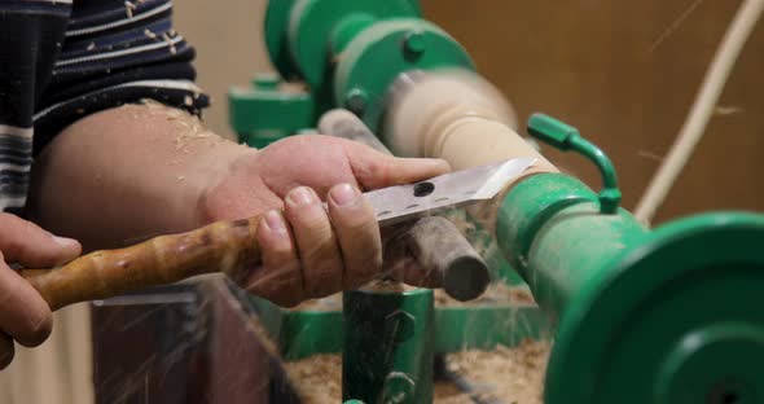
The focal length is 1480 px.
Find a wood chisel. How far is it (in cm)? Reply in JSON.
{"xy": [242, 240], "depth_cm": 107.3}
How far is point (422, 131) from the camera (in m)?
1.314
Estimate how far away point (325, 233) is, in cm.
109.8
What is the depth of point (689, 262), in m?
0.834
